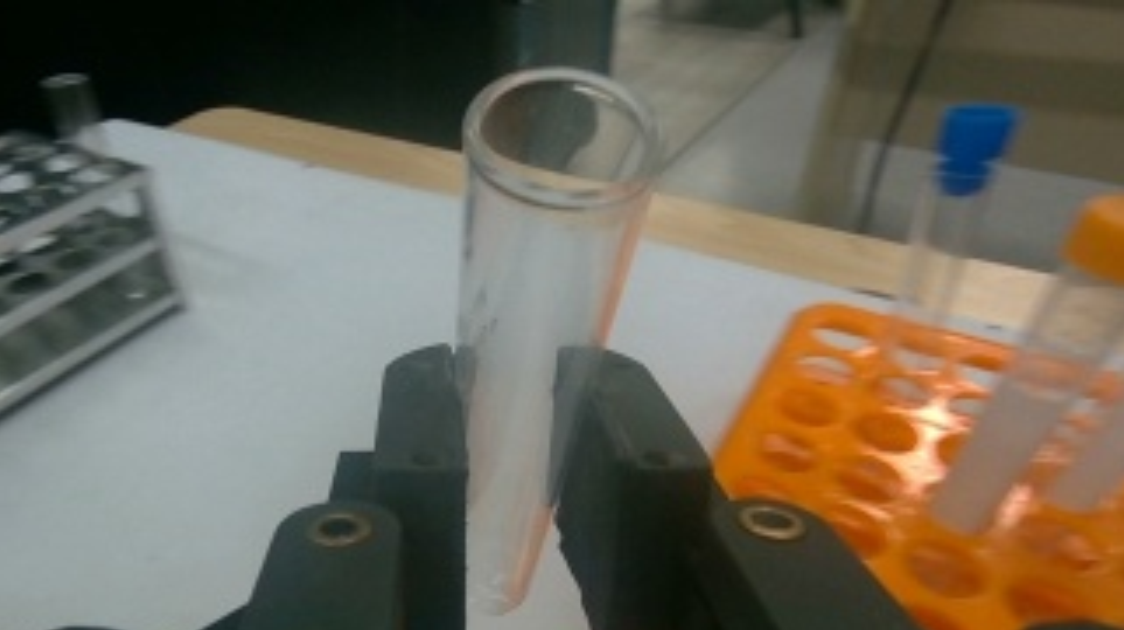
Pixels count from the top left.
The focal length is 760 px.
If the camera had to face away from the blue cap near (x=978, y=127), which way would it rotate, left or right?
A) right
B) left
Answer: B) left
Which side of the blue cap near (x=978, y=127) would you tap to send it away from the middle of the picture, left or right?
A) right
B) left
Answer: B) left
